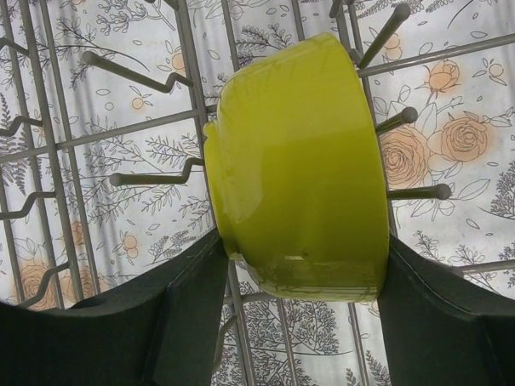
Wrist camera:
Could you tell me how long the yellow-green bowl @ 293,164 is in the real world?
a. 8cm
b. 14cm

a

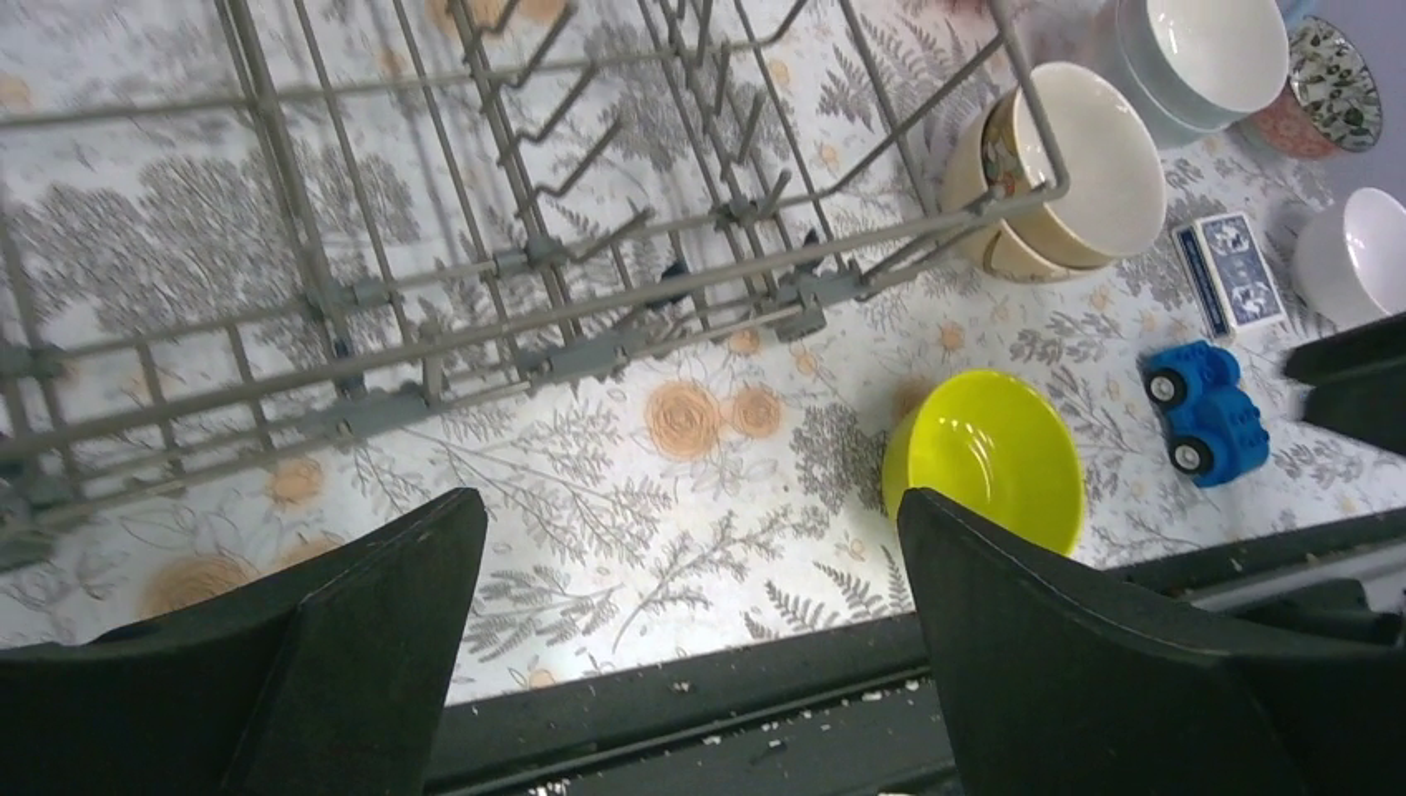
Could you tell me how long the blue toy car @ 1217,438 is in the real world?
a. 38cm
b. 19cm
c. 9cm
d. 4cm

c

